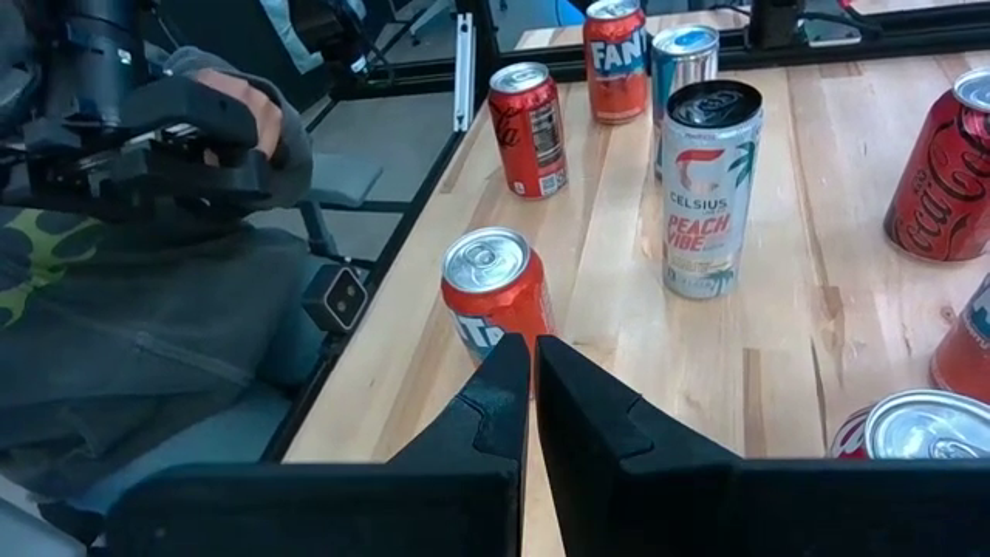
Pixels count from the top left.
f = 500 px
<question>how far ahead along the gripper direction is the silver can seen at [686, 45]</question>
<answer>approximately 354 mm</answer>
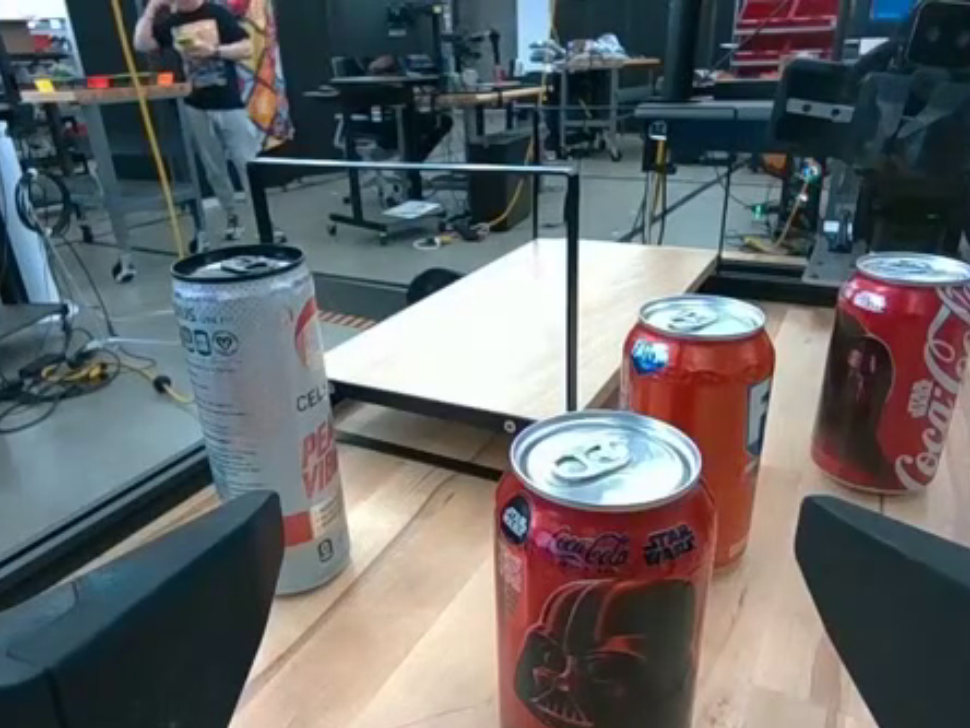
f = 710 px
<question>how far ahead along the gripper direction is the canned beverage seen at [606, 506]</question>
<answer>approximately 65 mm</answer>
